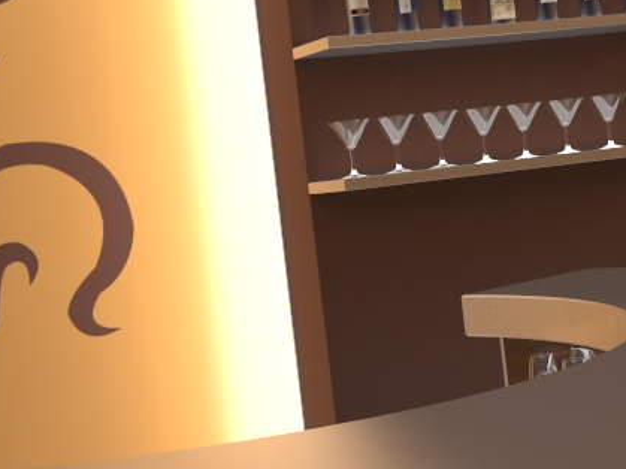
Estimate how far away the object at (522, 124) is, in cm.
425.7
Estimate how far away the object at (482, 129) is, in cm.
420.7
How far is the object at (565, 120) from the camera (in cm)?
430.2
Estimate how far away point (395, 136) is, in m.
4.034
